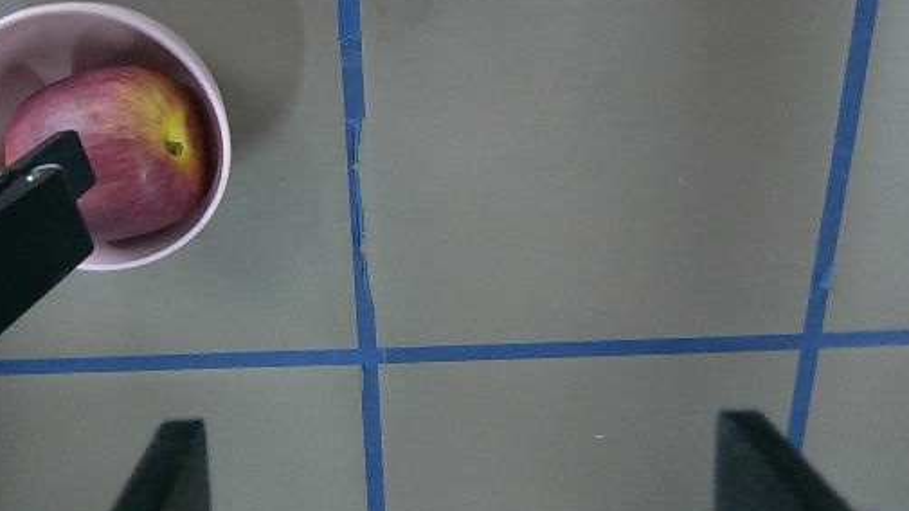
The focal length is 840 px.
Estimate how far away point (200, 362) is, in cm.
45.3
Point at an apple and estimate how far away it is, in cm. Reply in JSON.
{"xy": [135, 121], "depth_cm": 34.5}
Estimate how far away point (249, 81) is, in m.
0.395
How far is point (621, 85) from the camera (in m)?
0.392
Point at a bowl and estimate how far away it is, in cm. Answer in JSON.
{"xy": [36, 45], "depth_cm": 36.6}
